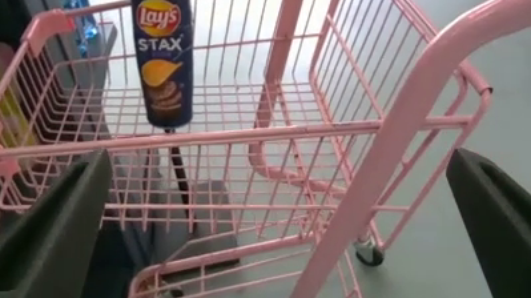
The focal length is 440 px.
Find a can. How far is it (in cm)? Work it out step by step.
Pixel: (163, 32)
Opposite edges: (136, 47), (192, 41)
Apparent span = sqrt((192 - 136)**2 + (47 - 41)**2) = 56 px
Physical span ~ 6.7 cm
Distance = focal length * physical span / apparent span = 440 * 6.7 / 56 = 52.6 cm
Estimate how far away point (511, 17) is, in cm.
27.2
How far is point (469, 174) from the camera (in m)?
0.110
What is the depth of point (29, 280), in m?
0.079
